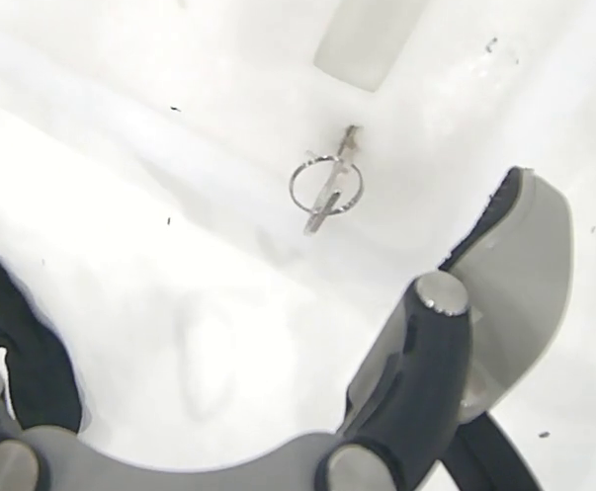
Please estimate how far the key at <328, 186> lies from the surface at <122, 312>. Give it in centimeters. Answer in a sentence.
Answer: Going straight from the key at <328, 186> to the surface at <122, 312> covers 13.7 cm.
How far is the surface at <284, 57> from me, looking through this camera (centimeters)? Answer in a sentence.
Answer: From where the picture was taken, the surface at <284, 57> is about 15.2 cm away.
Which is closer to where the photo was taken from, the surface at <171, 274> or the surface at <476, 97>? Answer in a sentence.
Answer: Of the surface at <171, 274> and the surface at <476, 97>, the lower depth value goes to the surface at <476, 97>.
